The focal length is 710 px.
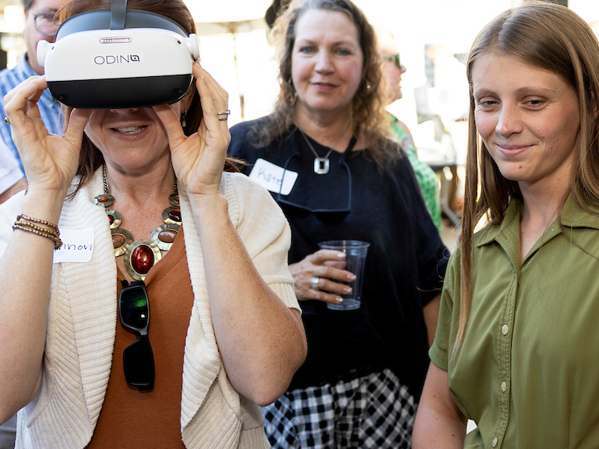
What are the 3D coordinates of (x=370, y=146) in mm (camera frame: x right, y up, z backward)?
(252, 278, -2513)

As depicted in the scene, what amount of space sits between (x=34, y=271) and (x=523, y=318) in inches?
36.3

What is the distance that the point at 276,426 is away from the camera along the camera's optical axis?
7.64 ft

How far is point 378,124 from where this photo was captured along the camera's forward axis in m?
2.62

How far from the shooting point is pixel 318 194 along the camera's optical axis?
93.7 inches

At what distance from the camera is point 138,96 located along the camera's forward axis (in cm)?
136

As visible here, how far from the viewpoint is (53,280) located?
1.47m

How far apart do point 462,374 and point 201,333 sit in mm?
537

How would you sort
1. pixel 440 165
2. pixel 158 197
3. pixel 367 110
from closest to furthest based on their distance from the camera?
pixel 158 197 → pixel 367 110 → pixel 440 165

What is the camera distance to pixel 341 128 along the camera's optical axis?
256 cm

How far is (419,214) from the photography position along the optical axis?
2523mm

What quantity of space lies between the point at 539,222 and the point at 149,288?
82 centimetres

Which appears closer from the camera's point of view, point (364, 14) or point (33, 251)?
point (33, 251)

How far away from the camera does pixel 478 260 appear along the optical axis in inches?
60.1

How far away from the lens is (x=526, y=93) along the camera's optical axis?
4.41 feet

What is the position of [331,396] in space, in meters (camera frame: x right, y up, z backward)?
(0.10, -0.54, -2.25)

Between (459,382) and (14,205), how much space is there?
1.01 m

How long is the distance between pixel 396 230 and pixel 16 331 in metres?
1.39

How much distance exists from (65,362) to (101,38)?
64 cm

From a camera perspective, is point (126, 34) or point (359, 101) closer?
point (126, 34)

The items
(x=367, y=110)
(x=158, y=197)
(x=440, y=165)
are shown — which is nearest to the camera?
(x=158, y=197)

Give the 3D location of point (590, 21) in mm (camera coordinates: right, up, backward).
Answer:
(1873, 1307, -4450)
